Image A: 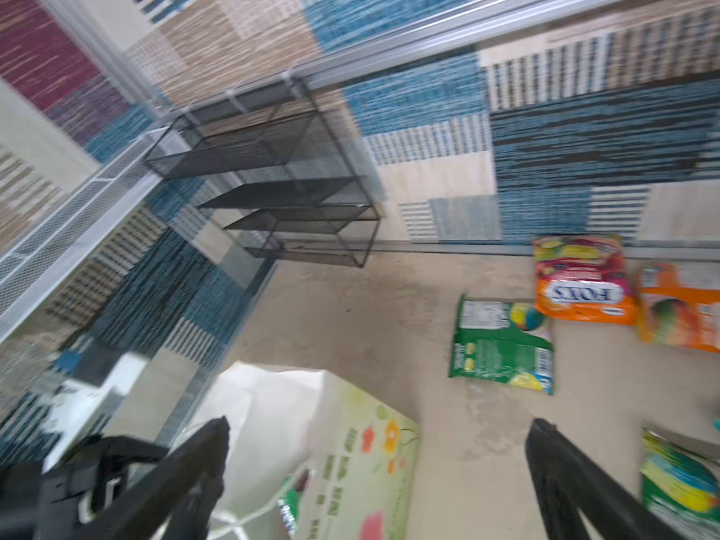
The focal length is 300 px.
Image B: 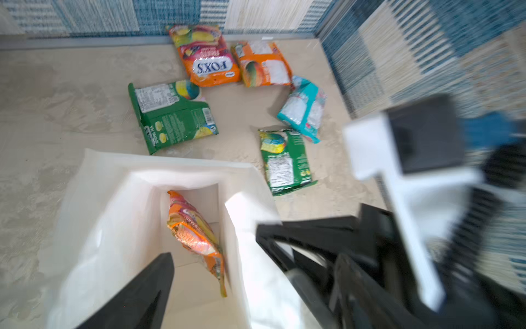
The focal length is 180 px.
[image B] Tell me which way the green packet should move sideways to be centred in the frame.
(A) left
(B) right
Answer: (B)
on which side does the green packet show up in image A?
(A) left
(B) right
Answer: (B)
